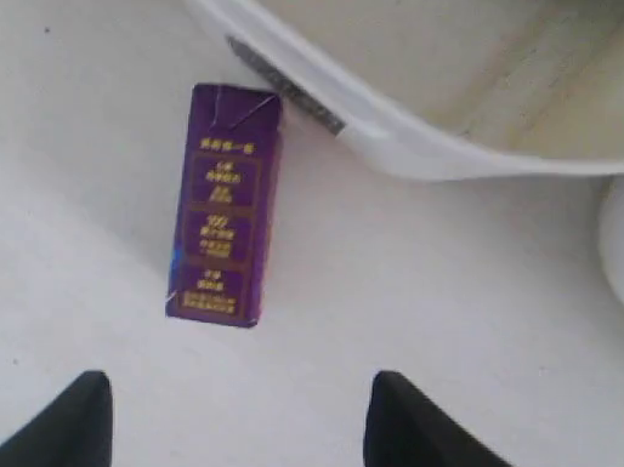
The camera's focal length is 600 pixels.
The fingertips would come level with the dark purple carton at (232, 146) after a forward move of 0.11 m.
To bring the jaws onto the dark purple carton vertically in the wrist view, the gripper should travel 0.03 m up.
